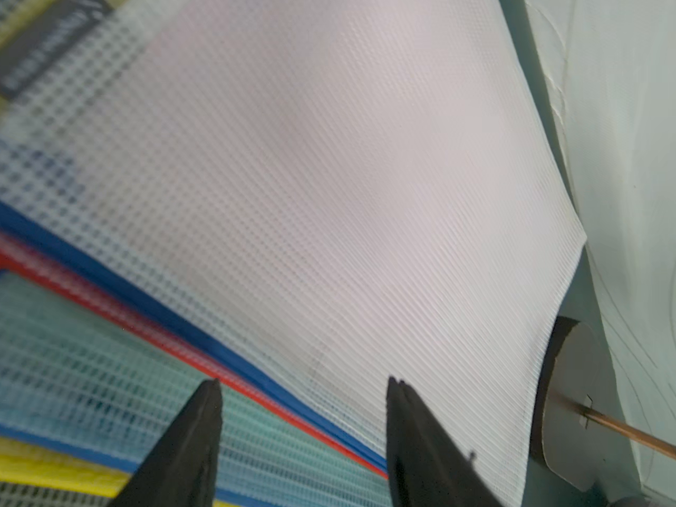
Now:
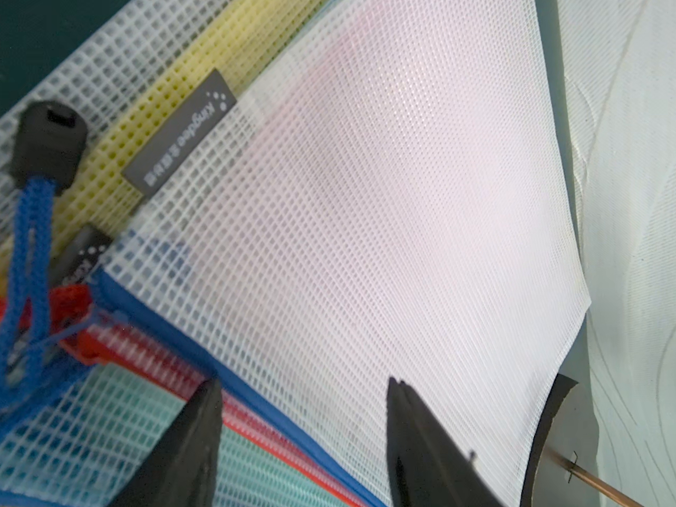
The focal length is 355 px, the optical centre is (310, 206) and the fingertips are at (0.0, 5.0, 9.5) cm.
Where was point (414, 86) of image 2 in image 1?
[339, 8]
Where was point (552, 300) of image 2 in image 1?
[541, 238]
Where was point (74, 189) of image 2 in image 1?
out of view
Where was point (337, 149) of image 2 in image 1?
[255, 68]
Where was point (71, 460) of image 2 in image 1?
out of view
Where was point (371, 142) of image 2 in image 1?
[295, 63]
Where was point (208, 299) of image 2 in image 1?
[106, 216]
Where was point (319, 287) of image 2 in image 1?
[256, 211]
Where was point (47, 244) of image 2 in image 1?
out of view
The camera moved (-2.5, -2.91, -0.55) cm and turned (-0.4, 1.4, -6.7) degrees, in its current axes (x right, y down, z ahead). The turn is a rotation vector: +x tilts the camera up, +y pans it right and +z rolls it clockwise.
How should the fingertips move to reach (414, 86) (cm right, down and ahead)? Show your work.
Match in image 1: (339, 8)
Lens distortion: small
Corrected for the turn = (339, 8) rotated by (0.4, -1.4, 6.7) degrees = (353, 9)
Parallax in y = 9 - 86 = -77 px
Pixels from centre = 9 - 206 = -197 px
Depth = (focal length * move down - pixels from centre * move ahead) / parallax = (355 * (-2.91) - (-197) * (-0.55)) / (-77) = (-1033.05 - 108.35) / (-77) = -1141.4 / (-77) = 14.8 cm
Right of the camera ≈ 4.4 cm
Down from the camera ≈ -4.7 cm
From the fingertips = (right, down, depth) - fingertips = (4.4, -4.7, 14.8) - (0.0, 5.0, 9.5) = (4.4, -9.7, 5.3) cm
Would closing now pinch that exact spot? no
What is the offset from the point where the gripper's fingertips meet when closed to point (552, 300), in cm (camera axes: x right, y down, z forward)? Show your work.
Match in image 1: (541, 238)
Lens distortion: small, but non-square pixels can throw off triangulation
Estimated depth ≈ 27.4 cm
Right of the camera ≈ 18.8 cm
Down from the camera ≈ 6.9 cm
From the fingertips = (right, down, depth) - fingertips = (18.8, 6.9, 27.4) - (0.0, 5.0, 9.5) = (18.8, 1.9, 17.9) cm
Would closing now pinch that exact spot? no
